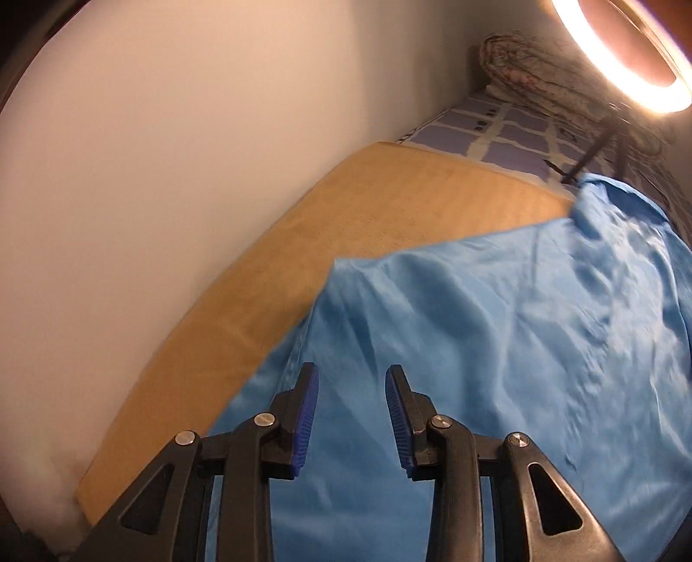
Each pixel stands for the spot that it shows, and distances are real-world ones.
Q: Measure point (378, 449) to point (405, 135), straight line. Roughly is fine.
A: 459 millimetres.
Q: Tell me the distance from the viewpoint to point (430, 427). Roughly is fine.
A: 71 millimetres.
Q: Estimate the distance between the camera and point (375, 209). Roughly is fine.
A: 250 millimetres.
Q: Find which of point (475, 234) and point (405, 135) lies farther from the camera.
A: Point (405, 135).
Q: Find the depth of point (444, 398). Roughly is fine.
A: 159 millimetres.
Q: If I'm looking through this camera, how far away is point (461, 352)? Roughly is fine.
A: 171 millimetres.
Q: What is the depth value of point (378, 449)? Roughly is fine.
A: 153 millimetres.
